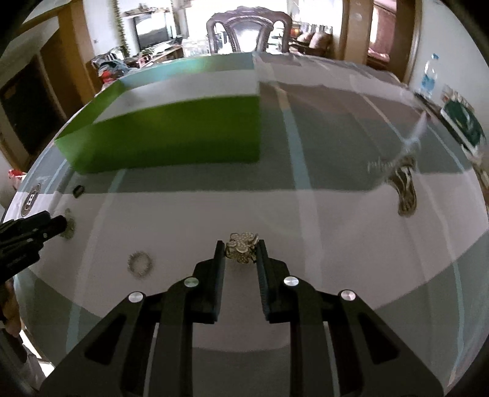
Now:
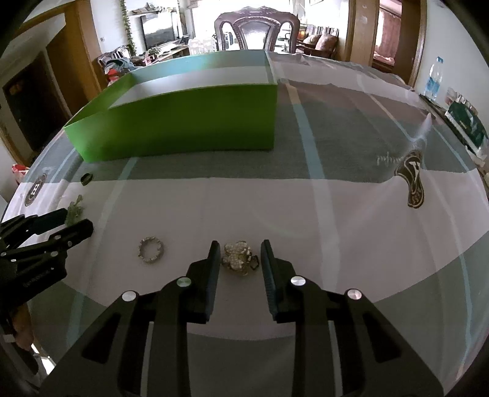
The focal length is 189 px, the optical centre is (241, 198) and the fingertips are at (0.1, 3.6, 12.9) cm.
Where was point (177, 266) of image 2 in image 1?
[166, 279]
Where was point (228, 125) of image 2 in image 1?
[212, 138]
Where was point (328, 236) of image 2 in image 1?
[312, 251]
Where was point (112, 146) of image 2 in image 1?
[102, 158]
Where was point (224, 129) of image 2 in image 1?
[209, 142]
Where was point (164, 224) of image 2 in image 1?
[152, 240]
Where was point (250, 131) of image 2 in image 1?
[234, 143]
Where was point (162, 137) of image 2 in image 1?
[148, 150]
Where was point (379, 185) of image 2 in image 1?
[367, 194]
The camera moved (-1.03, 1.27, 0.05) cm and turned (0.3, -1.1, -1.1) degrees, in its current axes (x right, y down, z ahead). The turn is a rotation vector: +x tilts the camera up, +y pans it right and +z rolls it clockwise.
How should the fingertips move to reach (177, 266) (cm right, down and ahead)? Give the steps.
In image 1: (166, 279)
Lens distortion: too large to triangulate
Depth ≈ 12.6 cm
Right of the camera ≈ -4.7 cm
Down from the camera ≈ 5.0 cm
From the fingertips = (right, down, depth) - fingertips = (-4.7, 5.0, 12.6) - (0.1, 3.6, 12.9) = (-4.8, 1.4, -0.3) cm
Is that point where the fingertips would close? maybe
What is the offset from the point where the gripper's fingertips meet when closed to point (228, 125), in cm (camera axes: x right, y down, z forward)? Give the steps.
In image 1: (212, 138)
Lens distortion: small
With the camera's turn undone = (212, 138) rotated by (-0.3, 1.1, 1.1) degrees = (217, 139)
Disparity in y = 139 - 125 = 14 px
Pixels from centre = 139 - 198 = -59 px
Depth = (focal length * move down - pixels from centre * move ahead) / disparity = (189 * 1.27 - (-59) * 0.05) / 14 = (240.03 - (-2.95)) / 14 = 242.98 / 14 = 17.4 cm
Right of the camera ≈ -1.3 cm
Down from the camera ≈ -7.1 cm
From the fingertips = (right, down, depth) - fingertips = (-1.3, -7.1, 17.4) - (0.1, 3.6, 12.9) = (-1.4, -10.7, 4.5) cm
Is that point where the fingertips would close? no
